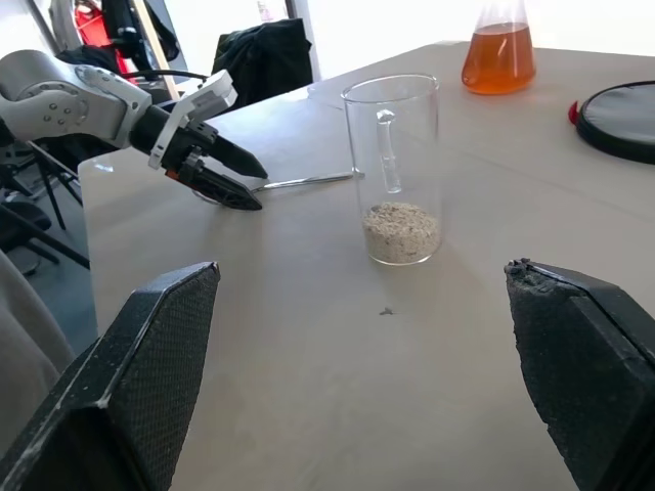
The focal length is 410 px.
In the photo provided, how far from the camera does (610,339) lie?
0.062 m

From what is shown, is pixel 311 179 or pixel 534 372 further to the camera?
pixel 311 179

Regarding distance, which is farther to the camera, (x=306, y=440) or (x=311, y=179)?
(x=311, y=179)

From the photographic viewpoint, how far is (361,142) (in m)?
0.278

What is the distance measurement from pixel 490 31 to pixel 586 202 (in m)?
0.327

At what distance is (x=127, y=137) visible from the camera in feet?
1.333

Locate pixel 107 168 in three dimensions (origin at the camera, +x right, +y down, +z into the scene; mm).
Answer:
(-340, -119, 630)

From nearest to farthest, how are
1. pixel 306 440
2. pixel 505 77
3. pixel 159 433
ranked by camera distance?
pixel 159 433 < pixel 306 440 < pixel 505 77

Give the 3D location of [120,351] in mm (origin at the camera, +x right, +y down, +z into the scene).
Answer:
(-31, 17, 61)

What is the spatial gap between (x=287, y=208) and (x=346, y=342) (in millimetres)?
193

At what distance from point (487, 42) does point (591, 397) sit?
0.590 metres

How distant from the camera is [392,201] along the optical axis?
29.7 centimetres

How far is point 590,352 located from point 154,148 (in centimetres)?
38.6

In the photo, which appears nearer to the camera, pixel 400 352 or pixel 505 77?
pixel 400 352

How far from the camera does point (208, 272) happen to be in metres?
0.096

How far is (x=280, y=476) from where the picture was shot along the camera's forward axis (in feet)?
0.660

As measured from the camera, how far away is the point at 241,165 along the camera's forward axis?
1.482ft

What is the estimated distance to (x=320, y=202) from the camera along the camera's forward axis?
417 millimetres

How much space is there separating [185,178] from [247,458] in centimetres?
27.8

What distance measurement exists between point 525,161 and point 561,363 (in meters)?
0.386

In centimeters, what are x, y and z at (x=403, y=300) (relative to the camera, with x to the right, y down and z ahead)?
(5.7, 4.0, 28.6)

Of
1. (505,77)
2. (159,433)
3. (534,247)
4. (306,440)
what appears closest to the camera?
(159,433)

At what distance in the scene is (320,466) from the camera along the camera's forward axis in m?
0.201
